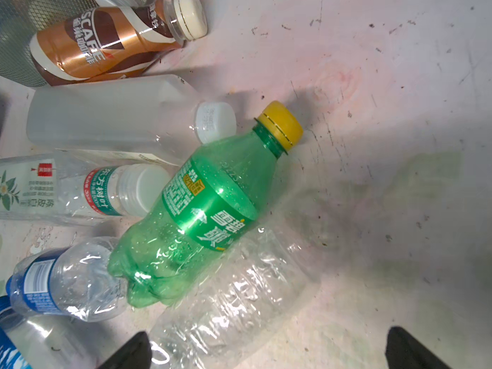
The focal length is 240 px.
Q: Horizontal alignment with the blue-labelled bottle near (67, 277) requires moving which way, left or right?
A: Left
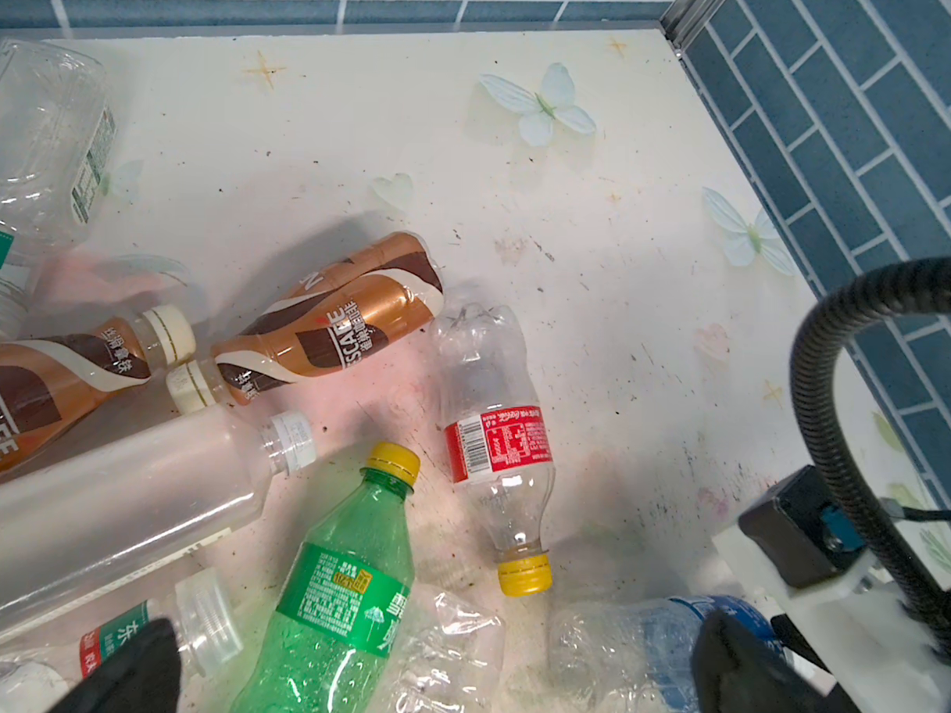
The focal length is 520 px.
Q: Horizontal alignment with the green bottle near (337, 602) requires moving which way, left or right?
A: Left
